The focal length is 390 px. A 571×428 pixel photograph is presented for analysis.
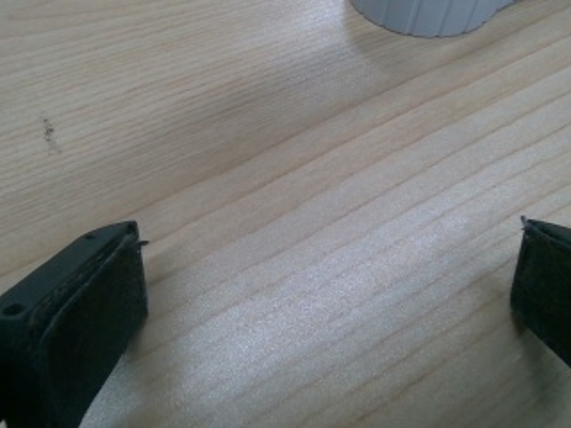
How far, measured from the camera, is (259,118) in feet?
0.40

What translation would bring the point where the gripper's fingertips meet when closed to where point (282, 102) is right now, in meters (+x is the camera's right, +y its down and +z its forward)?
(-0.011, -0.044, 0.012)

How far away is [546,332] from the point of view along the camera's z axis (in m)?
0.08

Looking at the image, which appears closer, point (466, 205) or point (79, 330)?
point (79, 330)

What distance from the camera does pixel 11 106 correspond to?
0.13 m

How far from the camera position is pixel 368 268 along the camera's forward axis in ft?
0.33

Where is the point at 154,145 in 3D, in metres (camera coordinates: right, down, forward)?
(-0.040, -0.021, 0.118)

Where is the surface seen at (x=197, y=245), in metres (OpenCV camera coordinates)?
(-0.024, 0.008, 0.103)

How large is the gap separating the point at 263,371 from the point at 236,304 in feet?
0.06

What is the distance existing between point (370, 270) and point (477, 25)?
0.10 metres

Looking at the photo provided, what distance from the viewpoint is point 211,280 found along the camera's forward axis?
99 millimetres

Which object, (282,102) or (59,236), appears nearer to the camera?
(59,236)

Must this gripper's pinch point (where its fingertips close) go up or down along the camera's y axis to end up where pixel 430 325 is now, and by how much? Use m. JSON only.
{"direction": "down", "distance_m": 0.019}

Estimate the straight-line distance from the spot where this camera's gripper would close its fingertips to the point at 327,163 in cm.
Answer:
2.3

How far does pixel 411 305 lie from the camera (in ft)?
0.31

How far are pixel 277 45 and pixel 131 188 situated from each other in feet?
0.23

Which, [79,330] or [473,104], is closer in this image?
[79,330]

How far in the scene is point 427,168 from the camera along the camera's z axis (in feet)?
0.37

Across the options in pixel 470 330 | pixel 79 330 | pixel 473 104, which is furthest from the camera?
pixel 473 104

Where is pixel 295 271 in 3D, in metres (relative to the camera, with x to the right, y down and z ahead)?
(0.002, 0.015, 0.100)

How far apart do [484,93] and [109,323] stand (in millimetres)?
127

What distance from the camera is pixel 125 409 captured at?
0.281ft

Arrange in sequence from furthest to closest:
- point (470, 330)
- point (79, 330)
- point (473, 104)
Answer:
1. point (473, 104)
2. point (470, 330)
3. point (79, 330)

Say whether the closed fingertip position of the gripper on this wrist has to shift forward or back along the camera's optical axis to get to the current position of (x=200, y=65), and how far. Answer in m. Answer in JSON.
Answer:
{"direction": "forward", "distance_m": 0.020}

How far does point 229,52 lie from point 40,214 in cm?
8.0

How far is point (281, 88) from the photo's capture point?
0.419ft

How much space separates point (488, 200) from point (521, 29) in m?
0.08
